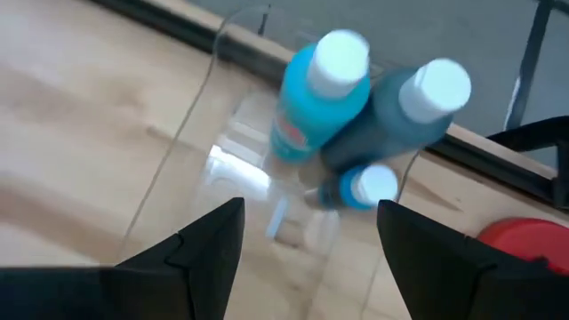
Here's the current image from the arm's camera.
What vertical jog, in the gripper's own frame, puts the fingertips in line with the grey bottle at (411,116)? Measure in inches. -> The TCP, moving up or down in the gripper's frame to center on the grey bottle at (411,116), needs to go 0.9 inches up.
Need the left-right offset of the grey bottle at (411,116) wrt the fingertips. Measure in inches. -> Approximately 2.3 inches right.
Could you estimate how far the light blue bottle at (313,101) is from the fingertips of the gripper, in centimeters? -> About 7.0 centimeters from the light blue bottle at (313,101).
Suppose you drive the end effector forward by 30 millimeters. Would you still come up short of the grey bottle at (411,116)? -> yes
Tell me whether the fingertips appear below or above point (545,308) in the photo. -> The fingertips appear above point (545,308) in the photo.
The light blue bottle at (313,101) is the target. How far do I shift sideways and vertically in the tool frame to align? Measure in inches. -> To line the gripper up with the light blue bottle at (313,101) in its own frame, it should move 0.2 inches right and 1.2 inches up.
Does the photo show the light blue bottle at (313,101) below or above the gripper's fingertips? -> In the photo, the light blue bottle at (313,101) is above the gripper's fingertips.
